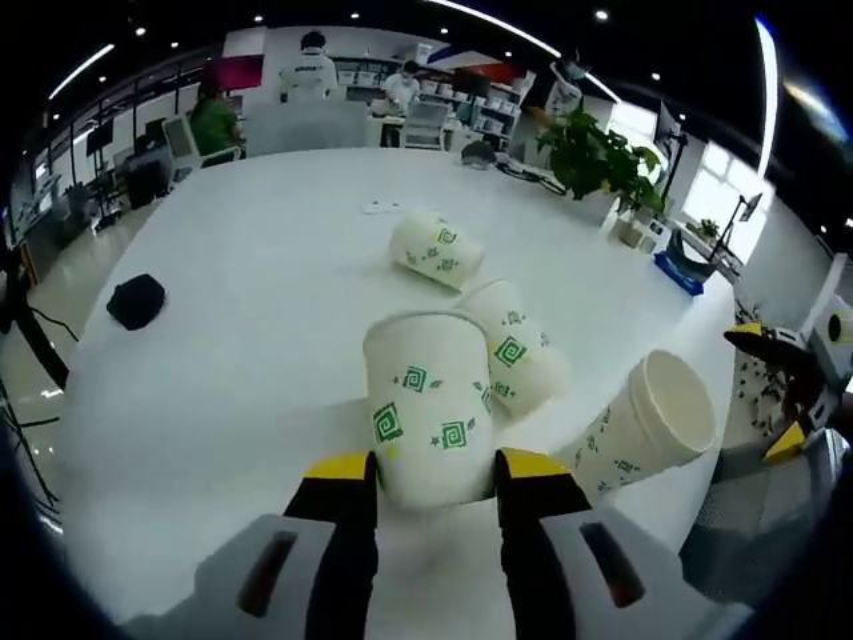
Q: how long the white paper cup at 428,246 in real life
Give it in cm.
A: 9.0cm
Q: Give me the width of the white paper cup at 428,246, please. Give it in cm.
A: 5.5cm
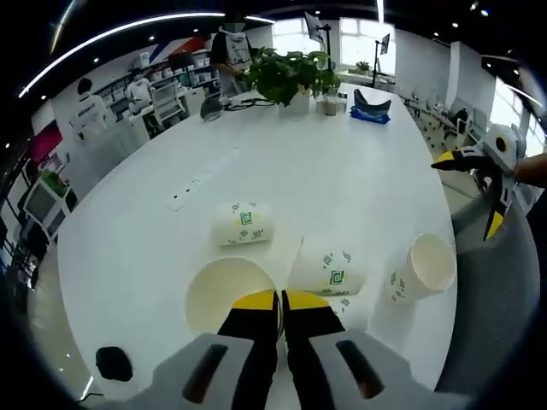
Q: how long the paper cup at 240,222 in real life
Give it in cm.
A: 8.2cm
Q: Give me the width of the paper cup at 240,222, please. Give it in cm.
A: 5.8cm
